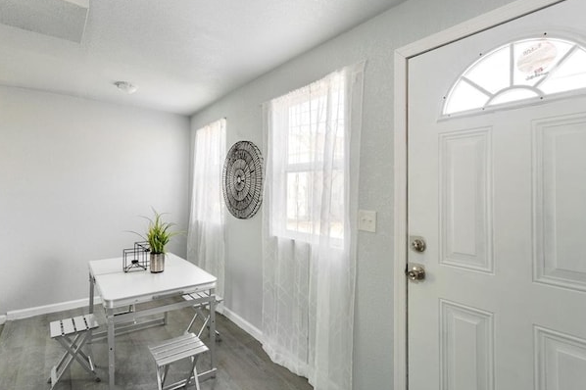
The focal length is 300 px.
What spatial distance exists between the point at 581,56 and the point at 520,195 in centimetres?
54

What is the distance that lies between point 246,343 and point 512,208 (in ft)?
7.77

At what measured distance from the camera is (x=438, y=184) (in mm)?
1504

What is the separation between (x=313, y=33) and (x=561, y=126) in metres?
1.48

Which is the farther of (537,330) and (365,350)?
(365,350)

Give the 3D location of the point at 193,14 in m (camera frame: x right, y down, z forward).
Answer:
(-0.60, -1.09, 1.79)

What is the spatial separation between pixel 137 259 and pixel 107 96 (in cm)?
204

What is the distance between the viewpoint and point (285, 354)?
7.84 ft

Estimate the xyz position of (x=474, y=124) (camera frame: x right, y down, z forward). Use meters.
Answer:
(0.83, -0.32, 1.38)

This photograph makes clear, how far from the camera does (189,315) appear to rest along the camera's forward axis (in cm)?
332

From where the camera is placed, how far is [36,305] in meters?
3.31

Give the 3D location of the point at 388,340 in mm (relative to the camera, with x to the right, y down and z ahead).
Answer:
(542, 827, 1714)

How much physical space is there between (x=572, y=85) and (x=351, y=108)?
1.02 m

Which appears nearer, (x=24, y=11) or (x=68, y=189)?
(x=24, y=11)

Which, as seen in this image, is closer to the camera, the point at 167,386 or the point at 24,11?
the point at 24,11

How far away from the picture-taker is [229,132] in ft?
10.7

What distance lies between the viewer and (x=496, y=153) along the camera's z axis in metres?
1.31

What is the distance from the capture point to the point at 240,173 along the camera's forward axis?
302 cm

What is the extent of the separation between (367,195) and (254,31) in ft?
4.31

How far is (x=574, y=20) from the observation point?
113 centimetres

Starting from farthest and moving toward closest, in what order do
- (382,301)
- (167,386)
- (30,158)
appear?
(30,158) → (167,386) → (382,301)

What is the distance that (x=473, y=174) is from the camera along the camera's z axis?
4.54 feet

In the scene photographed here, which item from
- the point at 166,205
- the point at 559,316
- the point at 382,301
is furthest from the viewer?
the point at 166,205
